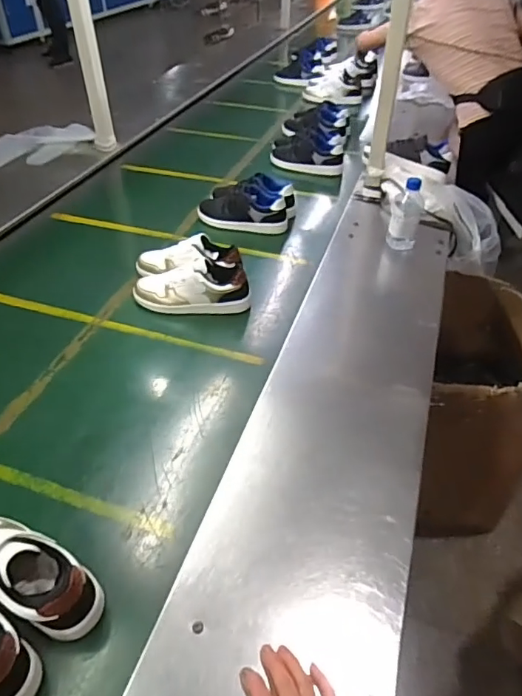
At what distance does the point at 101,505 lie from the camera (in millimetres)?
711

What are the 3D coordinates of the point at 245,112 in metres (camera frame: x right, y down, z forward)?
(-0.070, -1.040, 2.212)

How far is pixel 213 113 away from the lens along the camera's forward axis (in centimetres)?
218.4

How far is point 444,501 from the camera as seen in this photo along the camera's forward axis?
133.7cm

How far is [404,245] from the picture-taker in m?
1.191

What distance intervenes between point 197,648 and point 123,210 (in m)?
1.441

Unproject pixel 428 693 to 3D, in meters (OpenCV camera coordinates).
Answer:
(0.377, 0.778, 1.127)

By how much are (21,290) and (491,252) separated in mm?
1222

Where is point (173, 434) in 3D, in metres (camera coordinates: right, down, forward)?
(-0.141, 0.139, 0.804)

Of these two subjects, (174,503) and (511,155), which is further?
(511,155)

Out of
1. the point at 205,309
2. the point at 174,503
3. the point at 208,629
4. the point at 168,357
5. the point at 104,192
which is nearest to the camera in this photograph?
the point at 208,629

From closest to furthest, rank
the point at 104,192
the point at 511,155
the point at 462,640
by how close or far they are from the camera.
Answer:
the point at 462,640 → the point at 104,192 → the point at 511,155

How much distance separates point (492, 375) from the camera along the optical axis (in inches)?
56.41

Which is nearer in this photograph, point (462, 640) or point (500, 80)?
point (462, 640)

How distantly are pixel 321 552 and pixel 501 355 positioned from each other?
102.3 cm

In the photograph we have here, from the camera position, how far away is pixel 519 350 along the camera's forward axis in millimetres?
1398

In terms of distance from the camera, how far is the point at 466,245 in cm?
135.0

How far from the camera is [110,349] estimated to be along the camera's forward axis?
0.934 m

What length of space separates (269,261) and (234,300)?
20.8 centimetres

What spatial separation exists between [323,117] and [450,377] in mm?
995

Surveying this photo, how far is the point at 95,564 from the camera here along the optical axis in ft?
2.113

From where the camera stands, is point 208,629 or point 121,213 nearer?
point 208,629

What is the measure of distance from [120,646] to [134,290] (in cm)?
66.2
